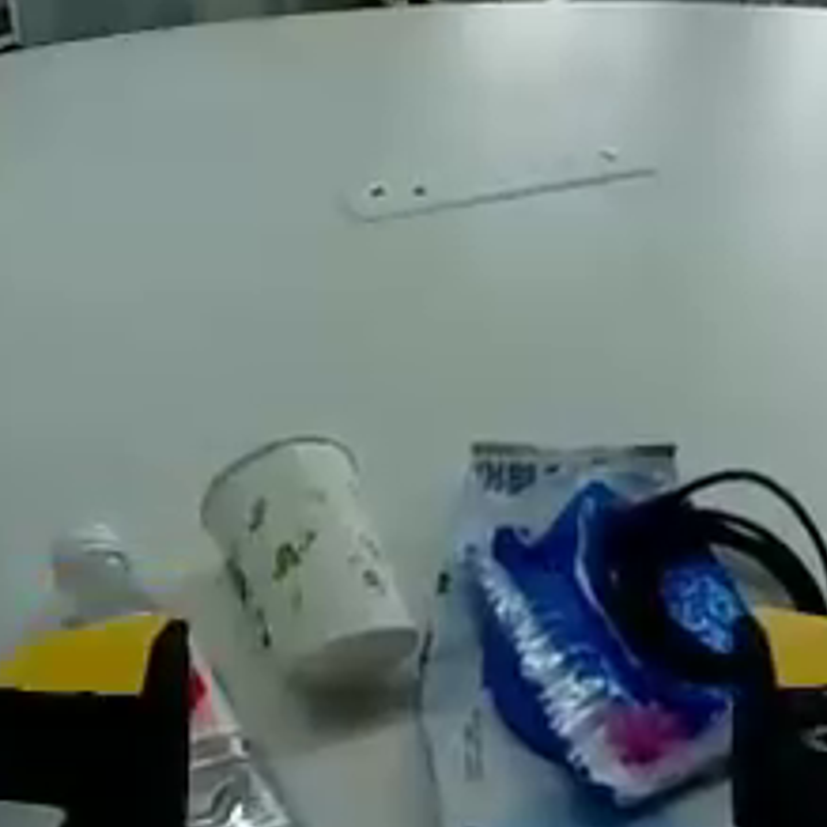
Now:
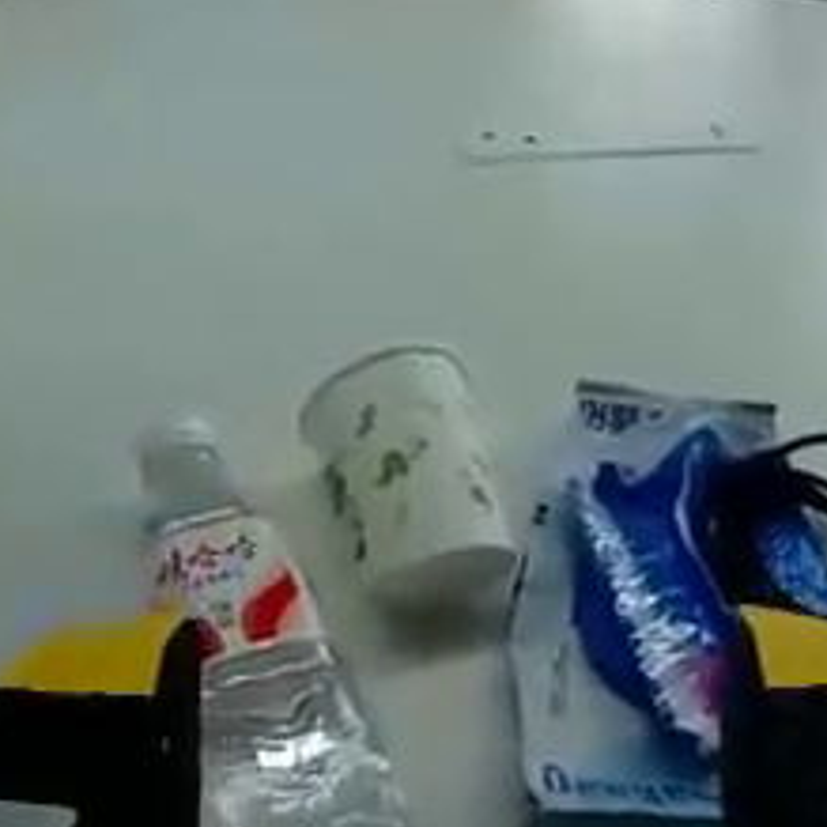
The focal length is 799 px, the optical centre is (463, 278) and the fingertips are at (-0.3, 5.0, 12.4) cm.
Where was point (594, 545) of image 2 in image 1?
[497, 609]
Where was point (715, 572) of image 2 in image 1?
[619, 623]
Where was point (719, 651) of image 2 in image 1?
[629, 701]
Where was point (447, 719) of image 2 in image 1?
[365, 794]
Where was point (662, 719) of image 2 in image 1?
[578, 773]
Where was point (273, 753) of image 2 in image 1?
out of view
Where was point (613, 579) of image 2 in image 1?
[517, 642]
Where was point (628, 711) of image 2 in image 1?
[546, 768]
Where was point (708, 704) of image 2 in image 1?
[621, 755]
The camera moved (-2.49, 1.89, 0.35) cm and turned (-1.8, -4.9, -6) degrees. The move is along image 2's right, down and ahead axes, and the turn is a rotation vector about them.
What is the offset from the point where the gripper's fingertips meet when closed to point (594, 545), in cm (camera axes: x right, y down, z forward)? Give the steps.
Match in image 1: (497, 609)
Lens distortion: too large to triangulate
Estimated depth ≈ 28.9 cm
Right of the camera ≈ 5.0 cm
Down from the camera ≈ 10.1 cm
Offset = (right, down, depth) - fingertips = (5.0, 10.1, 28.9) - (-0.3, 5.0, 12.4) = (5.3, 5.1, 16.5) cm
Between the fingers? no
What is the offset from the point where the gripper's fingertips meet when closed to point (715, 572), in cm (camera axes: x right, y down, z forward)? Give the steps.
Match in image 1: (619, 623)
Lens distortion: too large to triangulate
Estimated depth ≈ 27.3 cm
Right of the camera ≈ 9.4 cm
Down from the camera ≈ 10.9 cm
Offset = (right, down, depth) - fingertips = (9.4, 10.9, 27.3) - (-0.3, 5.0, 12.4) = (9.7, 5.9, 14.9) cm
Between the fingers? no
